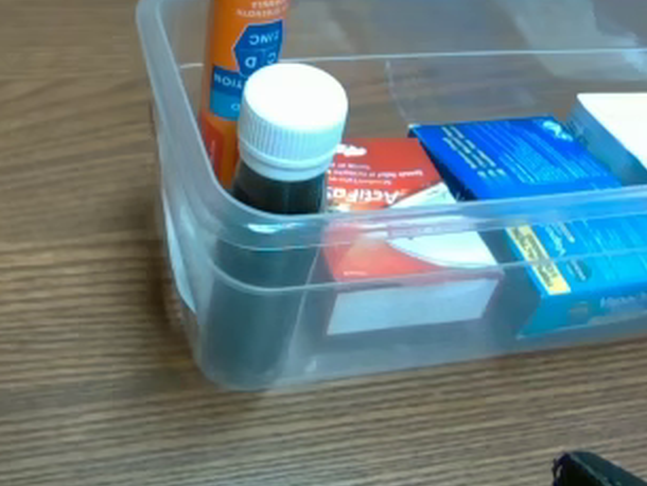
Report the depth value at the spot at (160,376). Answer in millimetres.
~250mm

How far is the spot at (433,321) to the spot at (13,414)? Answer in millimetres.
~155mm

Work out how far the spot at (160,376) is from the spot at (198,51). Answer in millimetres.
~125mm

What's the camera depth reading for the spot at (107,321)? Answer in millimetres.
~261mm

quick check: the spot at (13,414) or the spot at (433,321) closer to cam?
The spot at (13,414)

